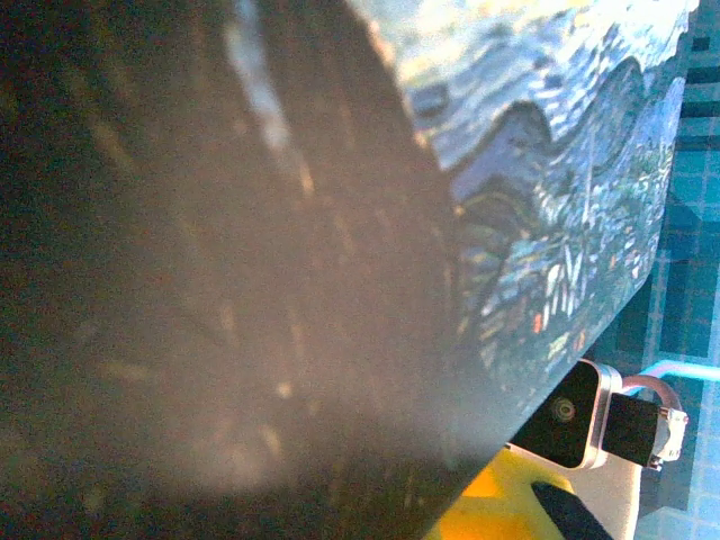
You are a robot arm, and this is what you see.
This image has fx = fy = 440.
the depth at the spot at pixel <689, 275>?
562 mm
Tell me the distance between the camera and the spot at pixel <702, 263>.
556 mm
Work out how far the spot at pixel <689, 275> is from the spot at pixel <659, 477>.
271 mm
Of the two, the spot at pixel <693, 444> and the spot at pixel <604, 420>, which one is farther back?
the spot at pixel <693, 444>
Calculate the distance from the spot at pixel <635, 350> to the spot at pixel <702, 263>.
139 mm
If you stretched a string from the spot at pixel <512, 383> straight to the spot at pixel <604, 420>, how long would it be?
119 mm
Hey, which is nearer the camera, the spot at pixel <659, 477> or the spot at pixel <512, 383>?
the spot at pixel <512, 383>
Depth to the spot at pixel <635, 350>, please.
587 mm
